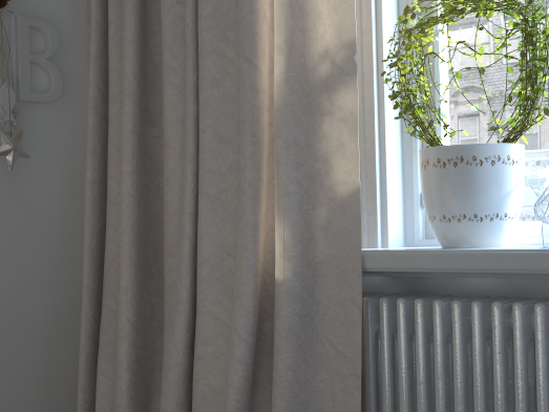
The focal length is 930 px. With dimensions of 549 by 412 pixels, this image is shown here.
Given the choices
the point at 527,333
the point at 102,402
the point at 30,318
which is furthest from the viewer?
the point at 30,318

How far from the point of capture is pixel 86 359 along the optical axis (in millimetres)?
2342

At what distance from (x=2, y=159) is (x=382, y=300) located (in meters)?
1.18

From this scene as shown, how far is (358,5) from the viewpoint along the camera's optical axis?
2160 millimetres

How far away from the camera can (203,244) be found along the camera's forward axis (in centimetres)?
212

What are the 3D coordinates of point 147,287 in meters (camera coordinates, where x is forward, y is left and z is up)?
(2.28, 0.31, -0.20)

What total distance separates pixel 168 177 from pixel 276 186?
35 cm

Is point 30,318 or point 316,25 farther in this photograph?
point 30,318

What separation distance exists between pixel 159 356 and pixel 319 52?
85 cm

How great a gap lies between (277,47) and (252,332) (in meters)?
0.61

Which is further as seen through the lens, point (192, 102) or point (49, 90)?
point (49, 90)

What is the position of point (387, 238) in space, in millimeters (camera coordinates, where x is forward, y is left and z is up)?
(2133, -257, -75)

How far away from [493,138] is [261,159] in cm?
52

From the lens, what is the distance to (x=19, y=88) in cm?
258

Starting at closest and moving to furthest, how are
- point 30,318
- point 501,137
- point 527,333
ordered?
point 527,333, point 501,137, point 30,318

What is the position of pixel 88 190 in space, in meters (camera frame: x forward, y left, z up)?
(2.37, 0.48, 0.04)

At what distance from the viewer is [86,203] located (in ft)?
7.78

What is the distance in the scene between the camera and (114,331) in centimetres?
231

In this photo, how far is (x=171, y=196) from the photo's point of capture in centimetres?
222

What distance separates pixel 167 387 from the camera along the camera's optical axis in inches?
84.8

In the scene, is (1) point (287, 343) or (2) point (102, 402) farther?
(2) point (102, 402)

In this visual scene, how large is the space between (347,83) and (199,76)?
0.39 meters

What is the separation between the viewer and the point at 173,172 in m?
2.22
